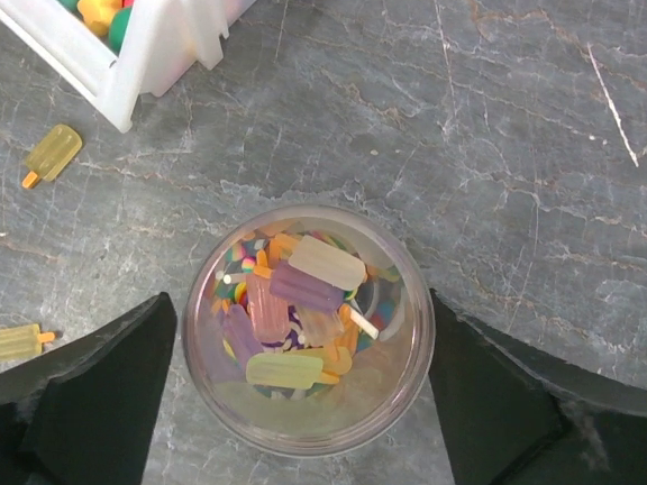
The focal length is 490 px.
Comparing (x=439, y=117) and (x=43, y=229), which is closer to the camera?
(x=43, y=229)

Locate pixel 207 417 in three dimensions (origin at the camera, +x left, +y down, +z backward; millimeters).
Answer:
(55, 82, -225)

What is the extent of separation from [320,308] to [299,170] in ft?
0.304

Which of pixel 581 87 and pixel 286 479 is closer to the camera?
pixel 286 479

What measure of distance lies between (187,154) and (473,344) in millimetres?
176

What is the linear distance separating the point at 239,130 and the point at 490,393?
0.595 feet

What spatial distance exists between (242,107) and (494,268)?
149 millimetres

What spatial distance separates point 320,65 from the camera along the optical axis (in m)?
0.246

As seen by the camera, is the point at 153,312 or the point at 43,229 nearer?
the point at 153,312

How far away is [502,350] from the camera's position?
0.098 m

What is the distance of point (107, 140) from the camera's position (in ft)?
0.763

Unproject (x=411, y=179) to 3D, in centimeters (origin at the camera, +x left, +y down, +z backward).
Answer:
(-4.4, -3.2, -24.5)

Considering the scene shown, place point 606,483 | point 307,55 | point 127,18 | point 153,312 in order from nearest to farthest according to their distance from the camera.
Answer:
point 606,483, point 153,312, point 127,18, point 307,55

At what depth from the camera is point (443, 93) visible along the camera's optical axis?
25.1cm

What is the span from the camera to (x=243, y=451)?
0.740 ft

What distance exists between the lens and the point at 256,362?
0.531 ft

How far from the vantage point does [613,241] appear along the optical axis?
252mm

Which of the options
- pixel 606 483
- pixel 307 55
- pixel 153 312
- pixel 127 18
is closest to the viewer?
pixel 606 483

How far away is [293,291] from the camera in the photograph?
171mm

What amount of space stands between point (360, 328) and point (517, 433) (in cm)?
8.3

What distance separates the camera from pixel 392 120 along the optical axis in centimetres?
24.7

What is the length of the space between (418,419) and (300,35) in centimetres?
19.9

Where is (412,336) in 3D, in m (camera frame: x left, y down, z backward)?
(-0.026, 0.028, -0.145)
